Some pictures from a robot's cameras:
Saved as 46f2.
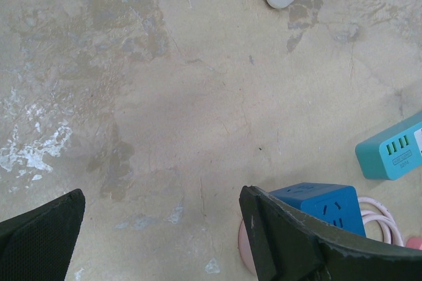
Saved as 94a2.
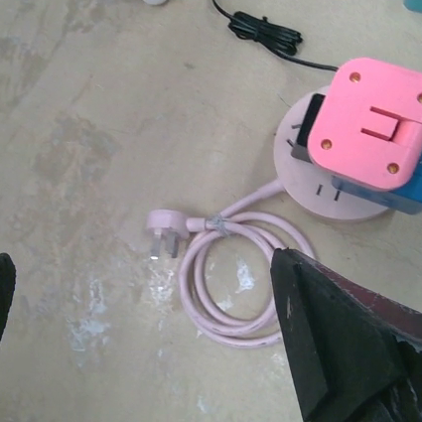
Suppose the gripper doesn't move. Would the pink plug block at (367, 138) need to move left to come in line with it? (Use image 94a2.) yes
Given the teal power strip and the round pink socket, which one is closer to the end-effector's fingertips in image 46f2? round pink socket
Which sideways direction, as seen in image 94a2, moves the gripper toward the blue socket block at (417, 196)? right
